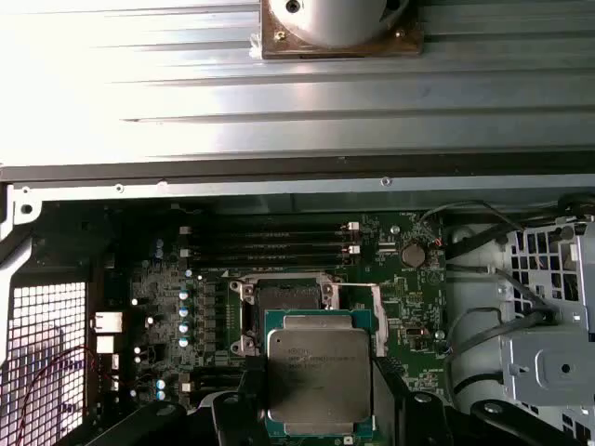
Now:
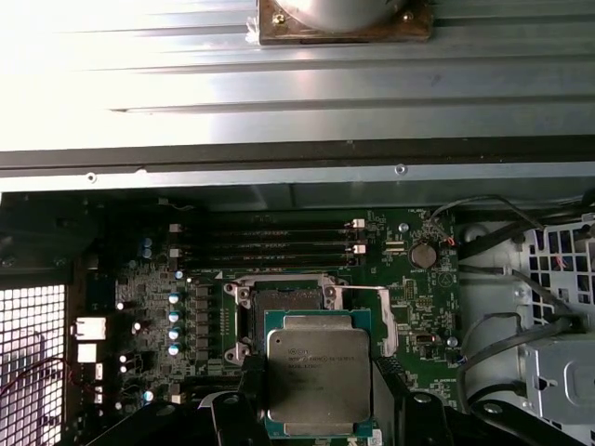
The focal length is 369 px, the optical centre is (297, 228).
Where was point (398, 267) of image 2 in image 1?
[390, 266]
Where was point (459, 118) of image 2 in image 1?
[448, 128]
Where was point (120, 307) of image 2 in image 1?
[134, 302]
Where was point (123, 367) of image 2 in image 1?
[137, 358]
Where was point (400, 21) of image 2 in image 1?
[393, 38]
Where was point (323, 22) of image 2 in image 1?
[322, 39]
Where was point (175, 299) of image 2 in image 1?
[184, 295]
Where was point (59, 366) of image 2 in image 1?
[81, 356]
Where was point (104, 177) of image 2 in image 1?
[130, 188]
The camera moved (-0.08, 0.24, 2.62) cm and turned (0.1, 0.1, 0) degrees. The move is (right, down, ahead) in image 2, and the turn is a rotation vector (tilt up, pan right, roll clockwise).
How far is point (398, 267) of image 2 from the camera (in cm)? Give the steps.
Same point in image 1: (390, 266)
Lens distortion: small
With the camera's turn undone = (390, 266) rotated by (-0.1, -0.1, 0) degrees = (389, 267)
Disparity in x = 389 - 398 = -9 px, too small to triangulate
Depth by eye: about 30.6 cm
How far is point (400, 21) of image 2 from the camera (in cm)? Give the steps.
Same point in image 1: (393, 38)
Lens distortion: small
With the camera's turn undone = (393, 38) rotated by (-0.1, -0.1, 0) degrees = (392, 39)
Disparity in y = 39 - 21 = 18 px
Pixels from centre = 39 - 228 = -189 px
Depth = (focal length * move down - pixels from centre * move ahead) / disparity = (369 * 0.24 - (-189) * 2.62) / 18 = (88.56 - (-495.18)) / 18 = 583.74 / 18 = 32.4 cm
